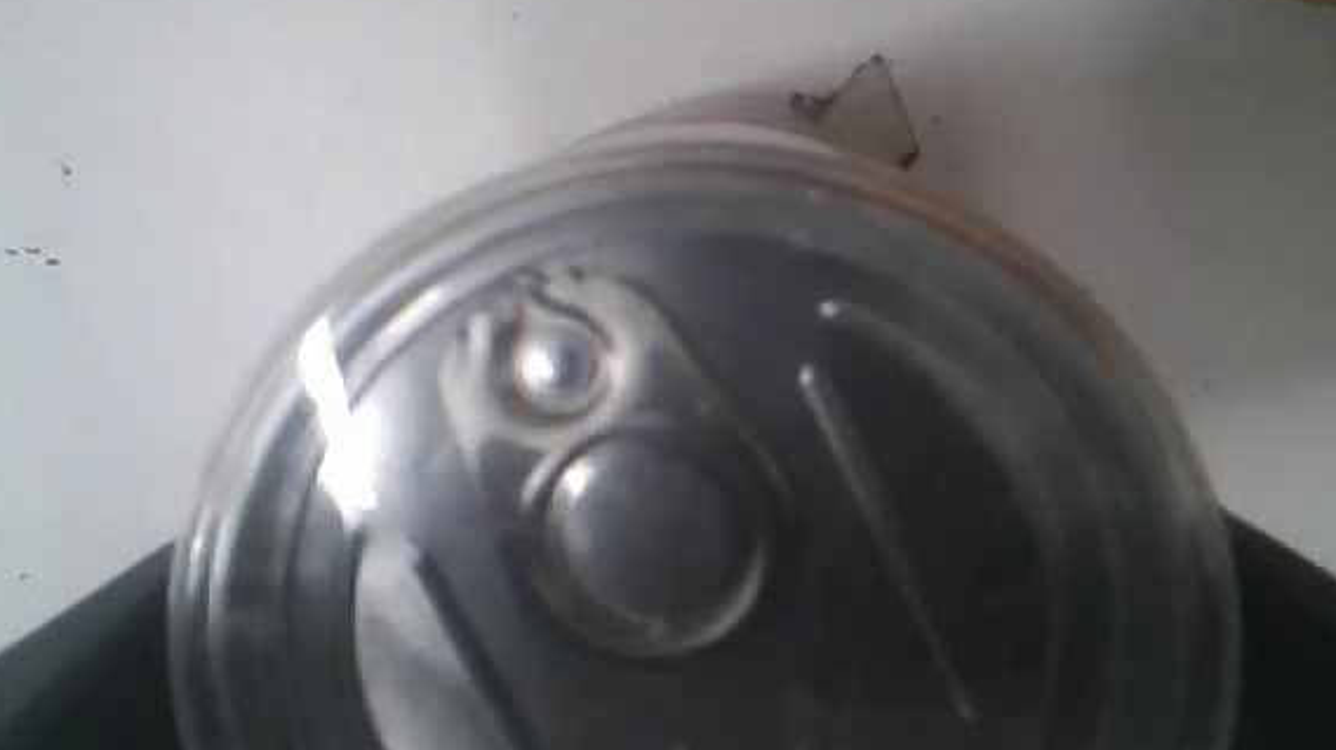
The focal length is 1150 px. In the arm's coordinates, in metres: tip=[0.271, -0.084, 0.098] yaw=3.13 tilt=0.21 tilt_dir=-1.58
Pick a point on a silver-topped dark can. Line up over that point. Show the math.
Silver-topped dark can: pixel (704, 556)
Where the gripper would land: (713, 596)
Gap right in the image ≈ -0.001 m
Gap up in the image ≈ 0.019 m
Image right, in the arm's axes = (cos(yaw), sin(yaw)) = (cos(3.13), sin(3.13)) = (-1.000, 0.012)
Image up, in the arm's axes = (-sin(yaw), cos(yaw)) = (-0.012, -1.000)
Move = gap right × image right + gap up × image up = -0.001 × (-1.000, 0.012) + 0.019 × (-0.012, -1.000) = (0.001, -0.019) m
Goal = tip + move = (0.271, -0.084) + (0.001, -0.019) = (0.272, -0.103) m
Distance to move = √(0.001² + (-0.019)²) = 0.019 m
Lined up before the move (within 0.02 m)? 0.019 < 0.02, so yes
